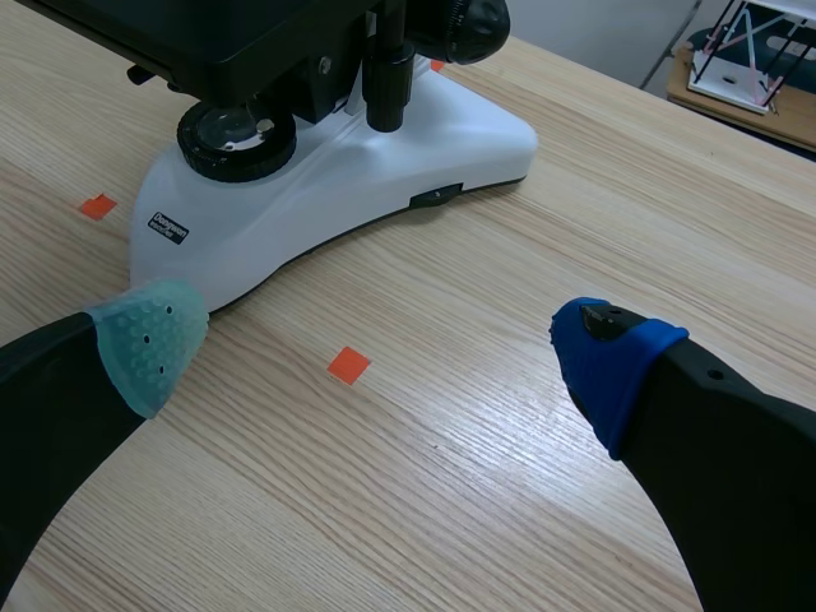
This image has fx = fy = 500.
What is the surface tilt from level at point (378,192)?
82 deg
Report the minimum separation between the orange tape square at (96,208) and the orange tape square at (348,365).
19.8 centimeters
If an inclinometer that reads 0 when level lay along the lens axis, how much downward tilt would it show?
59 deg
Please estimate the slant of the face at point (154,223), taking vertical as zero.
73 deg
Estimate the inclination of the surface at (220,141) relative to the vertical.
85 deg
